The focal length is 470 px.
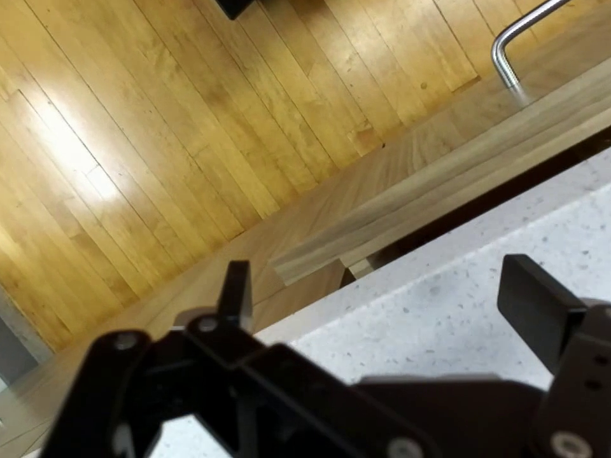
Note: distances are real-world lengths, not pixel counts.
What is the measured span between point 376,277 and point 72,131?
133.0 cm

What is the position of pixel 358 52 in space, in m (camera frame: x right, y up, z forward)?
(0.123, 0.418, 1.110)

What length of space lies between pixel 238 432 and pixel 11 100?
5.082 feet

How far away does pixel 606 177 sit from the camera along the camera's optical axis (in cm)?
18.8

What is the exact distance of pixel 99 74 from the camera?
1251mm

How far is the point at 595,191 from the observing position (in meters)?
0.184

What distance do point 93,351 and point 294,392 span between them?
50 mm

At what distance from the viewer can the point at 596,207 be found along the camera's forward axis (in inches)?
7.27

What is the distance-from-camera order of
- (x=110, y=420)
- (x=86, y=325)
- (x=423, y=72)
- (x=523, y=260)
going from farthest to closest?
1. (x=86, y=325)
2. (x=423, y=72)
3. (x=523, y=260)
4. (x=110, y=420)

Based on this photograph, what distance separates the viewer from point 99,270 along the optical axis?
146.3 cm

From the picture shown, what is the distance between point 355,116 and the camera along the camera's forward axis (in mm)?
1162

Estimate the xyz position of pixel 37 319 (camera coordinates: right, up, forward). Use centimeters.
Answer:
(-93.0, -31.3, 158.9)

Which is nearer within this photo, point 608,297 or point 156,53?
point 608,297

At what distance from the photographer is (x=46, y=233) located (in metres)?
1.460

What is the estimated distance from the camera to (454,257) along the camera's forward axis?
0.674 ft

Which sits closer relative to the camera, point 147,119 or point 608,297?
point 608,297

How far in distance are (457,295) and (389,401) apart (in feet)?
0.409

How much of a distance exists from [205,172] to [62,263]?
2.012ft

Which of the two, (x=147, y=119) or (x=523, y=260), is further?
(x=147, y=119)

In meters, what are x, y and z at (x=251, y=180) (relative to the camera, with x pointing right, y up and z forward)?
(-0.147, 0.131, 1.268)

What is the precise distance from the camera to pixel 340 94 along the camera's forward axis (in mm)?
1151

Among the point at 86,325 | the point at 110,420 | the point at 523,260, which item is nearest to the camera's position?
the point at 110,420
